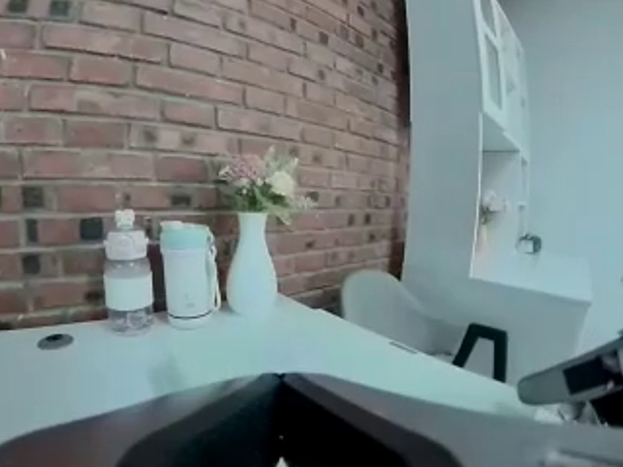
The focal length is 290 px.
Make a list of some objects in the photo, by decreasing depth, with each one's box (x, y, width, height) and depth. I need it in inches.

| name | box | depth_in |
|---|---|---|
| flower bouquet | [478, 190, 30, 37] | 46.4 |
| white chair | [340, 270, 168, 111] | 29.7 |
| white flower vase | [227, 211, 50, 106] | 21.7 |
| flower bouquet | [219, 149, 93, 76] | 19.8 |
| clear plastic bottle | [104, 211, 50, 123] | 17.3 |

